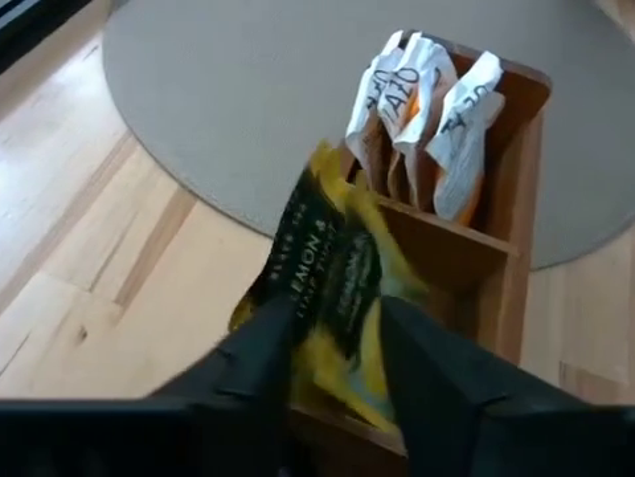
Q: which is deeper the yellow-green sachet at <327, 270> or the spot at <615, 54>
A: the spot at <615, 54>
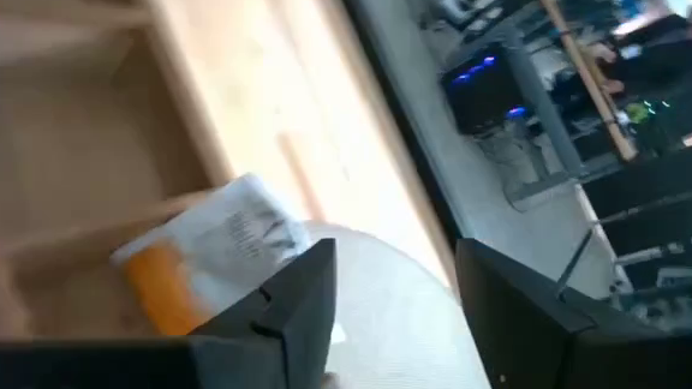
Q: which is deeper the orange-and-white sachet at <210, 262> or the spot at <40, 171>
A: the spot at <40, 171>
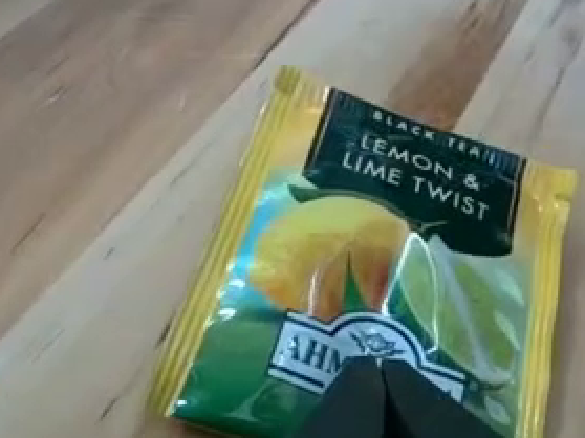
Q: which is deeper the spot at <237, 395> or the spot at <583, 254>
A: the spot at <583, 254>
